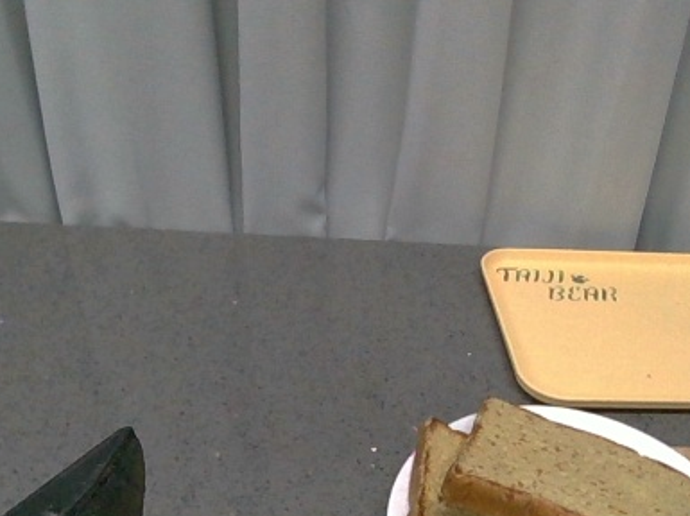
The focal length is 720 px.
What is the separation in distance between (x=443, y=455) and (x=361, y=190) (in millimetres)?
365

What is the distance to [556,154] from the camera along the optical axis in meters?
0.678

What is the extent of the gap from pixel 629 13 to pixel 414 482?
446 mm

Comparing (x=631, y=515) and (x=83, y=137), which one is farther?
(x=83, y=137)

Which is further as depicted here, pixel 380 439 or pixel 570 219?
pixel 570 219

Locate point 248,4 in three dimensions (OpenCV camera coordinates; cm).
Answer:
(-7.9, -20.8, 61.4)

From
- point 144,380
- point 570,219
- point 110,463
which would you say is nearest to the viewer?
point 110,463

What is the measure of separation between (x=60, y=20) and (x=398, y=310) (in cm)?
38.5

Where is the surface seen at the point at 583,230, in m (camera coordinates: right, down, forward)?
(0.239, -0.027, 0.713)

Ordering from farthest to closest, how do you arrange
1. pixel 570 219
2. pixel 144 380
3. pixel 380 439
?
1. pixel 570 219
2. pixel 144 380
3. pixel 380 439

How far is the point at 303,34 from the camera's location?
633mm

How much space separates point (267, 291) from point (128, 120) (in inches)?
8.28

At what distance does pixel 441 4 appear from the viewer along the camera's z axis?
0.612 meters

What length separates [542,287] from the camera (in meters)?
0.665

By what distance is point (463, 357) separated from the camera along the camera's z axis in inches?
22.23

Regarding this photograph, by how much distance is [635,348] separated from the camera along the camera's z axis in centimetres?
58.3

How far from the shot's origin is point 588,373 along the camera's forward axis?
54.8 centimetres

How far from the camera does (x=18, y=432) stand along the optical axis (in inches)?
18.55

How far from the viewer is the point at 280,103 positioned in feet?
2.174

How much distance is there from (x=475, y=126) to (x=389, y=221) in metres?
0.127

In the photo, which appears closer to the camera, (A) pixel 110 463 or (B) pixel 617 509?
(A) pixel 110 463

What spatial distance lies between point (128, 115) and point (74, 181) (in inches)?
3.81

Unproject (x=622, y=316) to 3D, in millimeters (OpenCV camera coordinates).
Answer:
(248, 52, 627)
